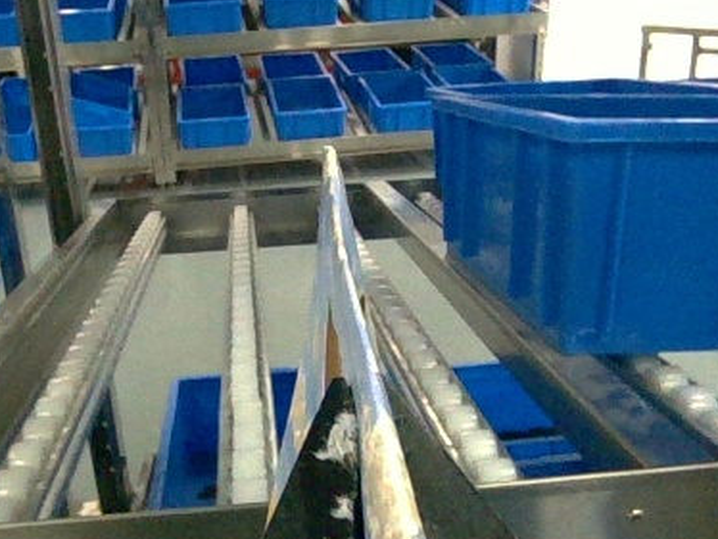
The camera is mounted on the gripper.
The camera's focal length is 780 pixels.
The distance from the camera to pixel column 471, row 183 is 30.5in.
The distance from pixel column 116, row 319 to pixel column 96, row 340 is 2.8in.
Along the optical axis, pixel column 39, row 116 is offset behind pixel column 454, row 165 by 7.1in.
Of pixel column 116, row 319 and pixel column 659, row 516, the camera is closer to pixel column 659, row 516.
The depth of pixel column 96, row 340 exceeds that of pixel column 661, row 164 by 7.4in.
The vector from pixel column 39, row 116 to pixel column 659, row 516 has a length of 34.6in.
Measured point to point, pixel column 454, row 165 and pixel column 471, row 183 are 2.1in apart.
